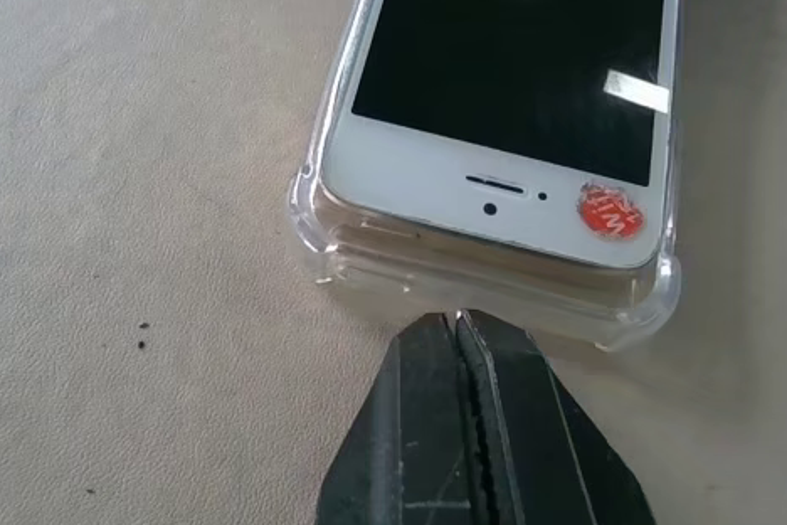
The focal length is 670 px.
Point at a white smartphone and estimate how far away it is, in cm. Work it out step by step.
Location: (501, 116)
Opposite edges: (347, 63), (673, 81)
Apparent size = sqrt((673 - 347)^2 + (81 - 63)^2) = 326 px
Real size ≈ 5.6 cm
Depth = focal length * real size / apparent size = 670 * 5.6 / 326 = 11.5 cm
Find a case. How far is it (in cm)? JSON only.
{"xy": [401, 268], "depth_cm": 10.4}
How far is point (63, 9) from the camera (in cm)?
13.0
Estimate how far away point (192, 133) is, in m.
0.120
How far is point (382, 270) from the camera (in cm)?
10.4
